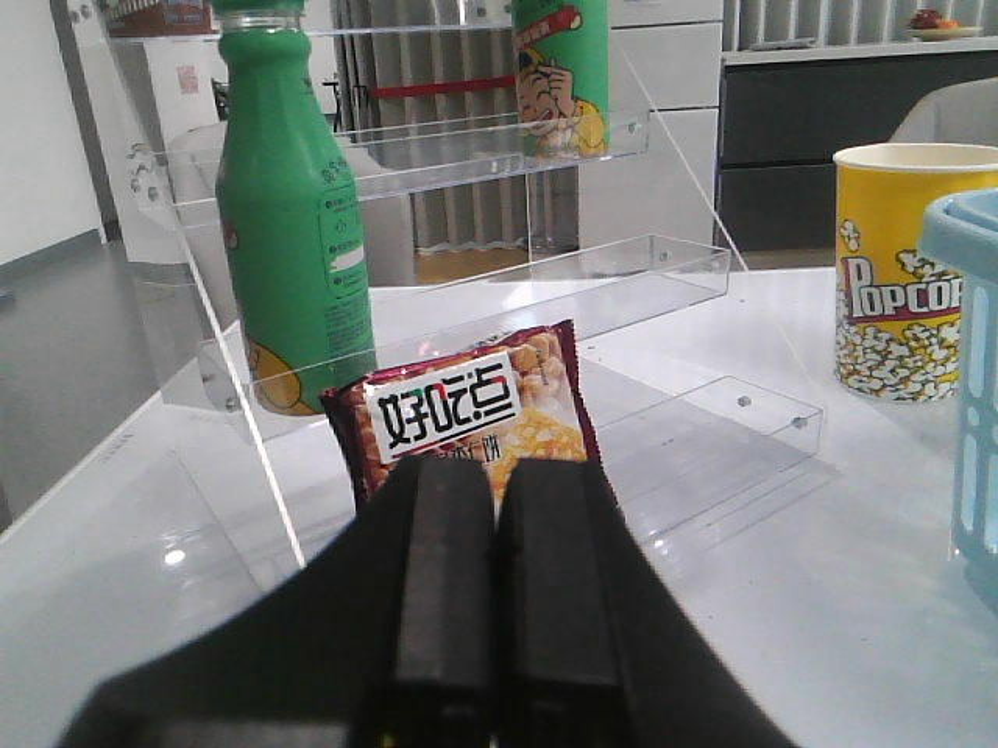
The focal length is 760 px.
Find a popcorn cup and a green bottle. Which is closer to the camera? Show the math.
Popcorn cup: pixel (903, 273), depth ~ 54.2 cm
Green bottle: pixel (289, 234), depth ~ 35.8 cm
Compare the depths: 35.8 < 54.2
Answer: green bottle
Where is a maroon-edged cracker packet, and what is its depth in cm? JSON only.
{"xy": [470, 409], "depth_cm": 37.7}
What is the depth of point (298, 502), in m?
0.505
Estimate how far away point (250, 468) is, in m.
0.556
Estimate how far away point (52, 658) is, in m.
0.384
